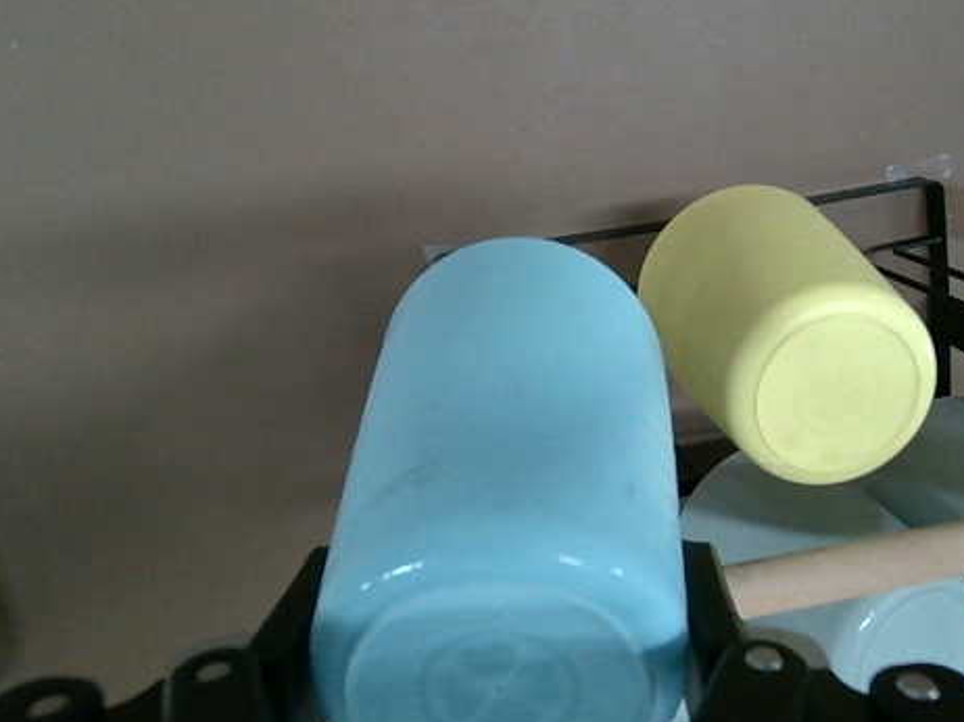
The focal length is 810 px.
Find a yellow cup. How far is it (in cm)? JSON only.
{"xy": [802, 353], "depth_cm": 19.8}
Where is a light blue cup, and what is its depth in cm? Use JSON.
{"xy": [501, 614], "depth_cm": 11.2}
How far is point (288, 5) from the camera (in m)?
0.319
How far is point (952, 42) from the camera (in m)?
0.355
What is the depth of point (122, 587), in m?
0.367
